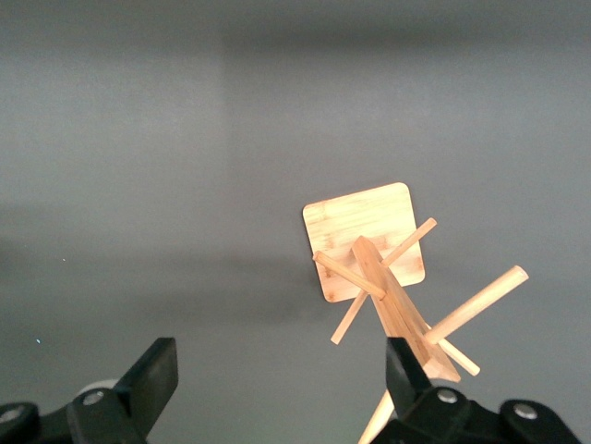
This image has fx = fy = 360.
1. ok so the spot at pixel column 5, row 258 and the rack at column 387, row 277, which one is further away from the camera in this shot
The spot at pixel column 5, row 258 is the farther one.
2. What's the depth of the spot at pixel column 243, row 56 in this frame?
Its depth is about 0.512 m.
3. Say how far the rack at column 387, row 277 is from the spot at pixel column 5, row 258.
About 0.609 m.
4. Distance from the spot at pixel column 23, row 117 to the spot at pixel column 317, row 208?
Roughly 0.465 m.
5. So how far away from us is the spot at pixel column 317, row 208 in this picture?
0.537 m, roughly.
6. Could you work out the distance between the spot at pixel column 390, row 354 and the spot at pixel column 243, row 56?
My estimate is 0.487 m.
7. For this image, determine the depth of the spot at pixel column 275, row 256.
Roughly 0.566 m.
